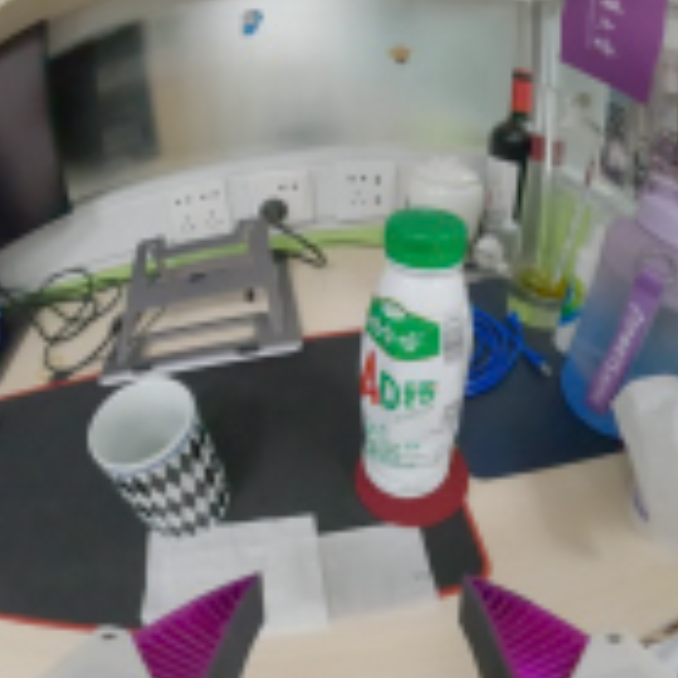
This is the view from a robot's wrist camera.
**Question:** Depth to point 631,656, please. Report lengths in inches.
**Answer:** 2.3 inches.

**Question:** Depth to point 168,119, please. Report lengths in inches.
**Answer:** 20.1 inches.

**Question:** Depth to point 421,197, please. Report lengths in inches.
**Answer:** 19.9 inches.

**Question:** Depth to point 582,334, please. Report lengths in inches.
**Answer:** 12.9 inches.

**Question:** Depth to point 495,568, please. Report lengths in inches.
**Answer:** 9.7 inches.

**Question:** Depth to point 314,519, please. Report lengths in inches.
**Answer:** 11.3 inches.

